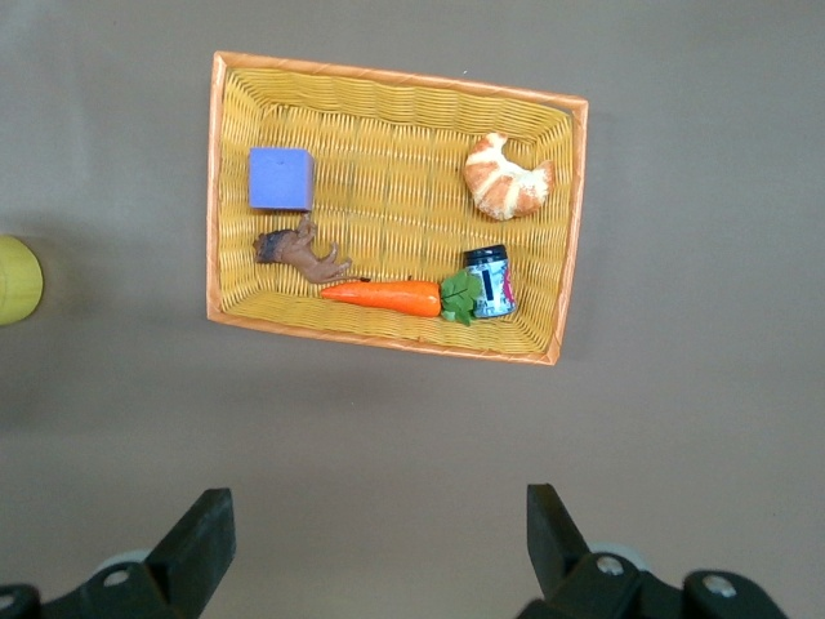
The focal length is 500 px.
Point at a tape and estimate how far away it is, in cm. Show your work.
Location: (16, 277)
Endpoints: (22, 241), (22, 320)
Size in the image = 320 − 241 = 79 px
Real size ≈ 9.5 cm
Distance = focal length × real size / size in the image = 500 × 9.5 / 79 = 60.1 cm
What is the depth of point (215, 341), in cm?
61.3
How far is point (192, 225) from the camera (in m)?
0.596
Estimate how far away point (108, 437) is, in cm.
62.7
